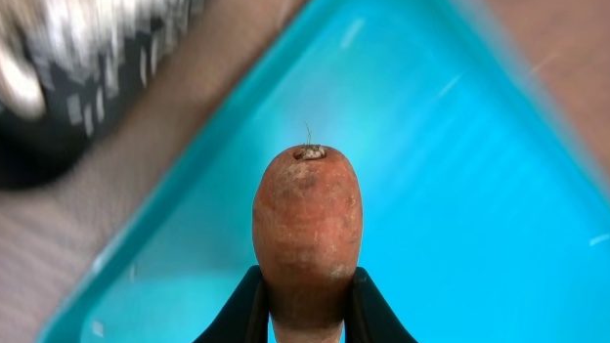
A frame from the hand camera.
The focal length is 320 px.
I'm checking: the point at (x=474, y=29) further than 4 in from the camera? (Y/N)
Y.
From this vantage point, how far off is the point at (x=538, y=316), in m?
0.252 m.
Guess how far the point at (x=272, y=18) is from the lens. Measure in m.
0.164 m.
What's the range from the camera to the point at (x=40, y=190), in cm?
15.6 cm.
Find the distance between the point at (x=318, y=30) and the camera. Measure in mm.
166 mm.
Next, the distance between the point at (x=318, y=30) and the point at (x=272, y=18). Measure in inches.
1.0 in.
